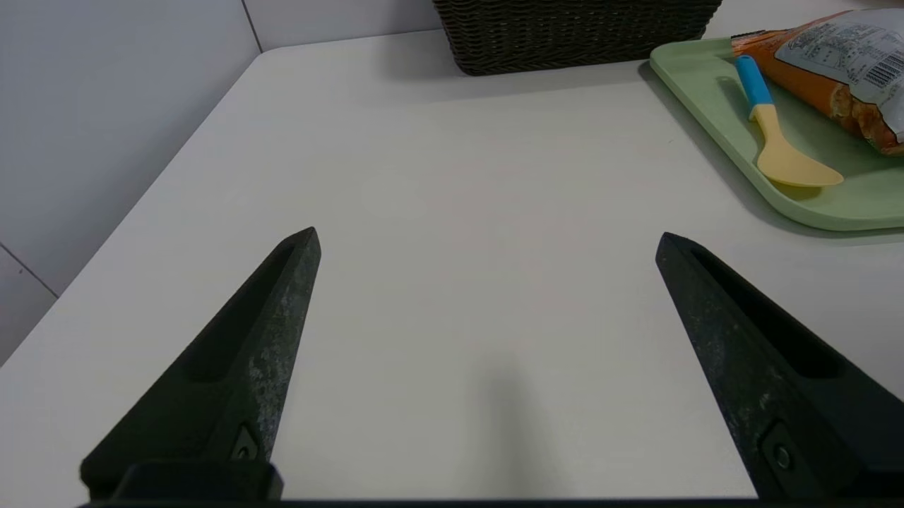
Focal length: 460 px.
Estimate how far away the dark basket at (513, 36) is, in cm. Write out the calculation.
Real size: about 23.6 cm
Edge pixels: (448, 37), (698, 37)
Apparent size = 698 - 448 = 250 px
Distance = focal length * real size / apparent size = 460 * 23.6 / 250 = 43.4 cm
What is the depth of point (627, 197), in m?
0.284
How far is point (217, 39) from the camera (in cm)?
49.5
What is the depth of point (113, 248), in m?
0.302
